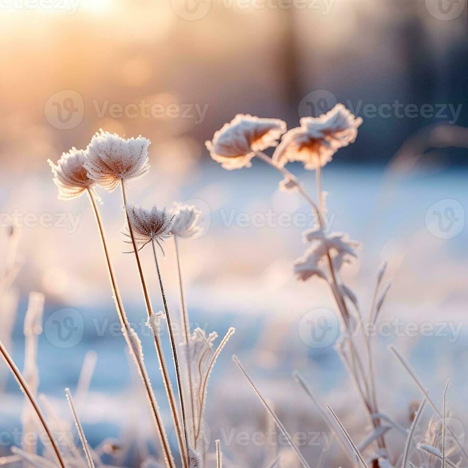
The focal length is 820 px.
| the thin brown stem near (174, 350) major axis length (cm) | 10.0 |
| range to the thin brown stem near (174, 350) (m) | 0.369 |
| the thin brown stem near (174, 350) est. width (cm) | 0.2 |
